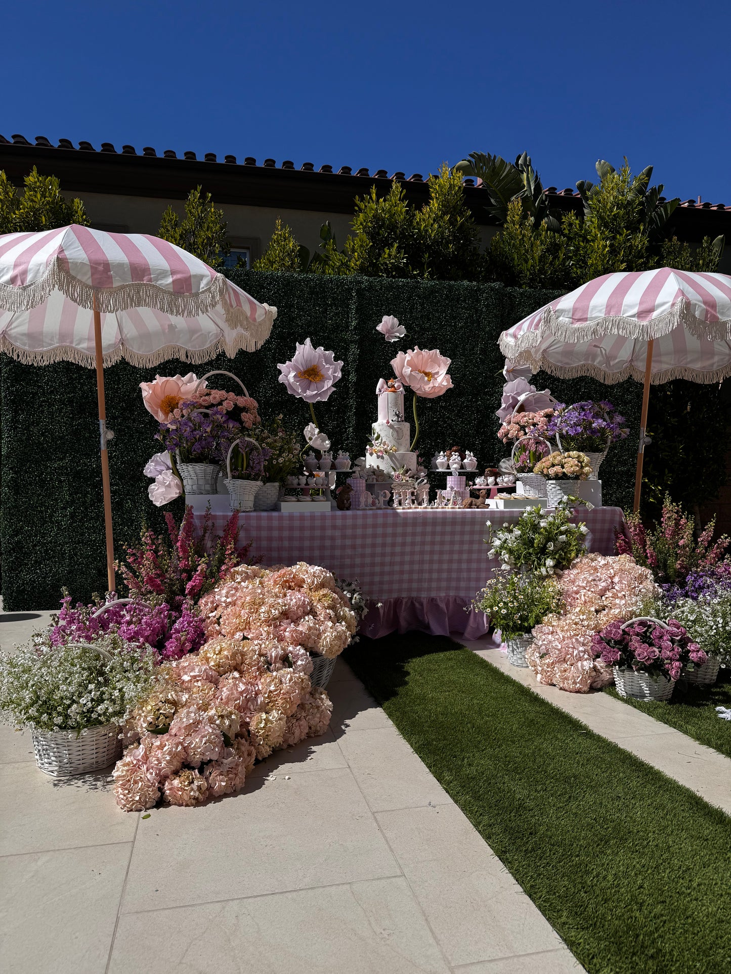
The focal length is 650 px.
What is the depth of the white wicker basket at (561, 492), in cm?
502.7
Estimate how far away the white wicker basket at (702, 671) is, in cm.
393.2
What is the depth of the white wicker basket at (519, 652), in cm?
437.5
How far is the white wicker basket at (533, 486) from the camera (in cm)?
517.6
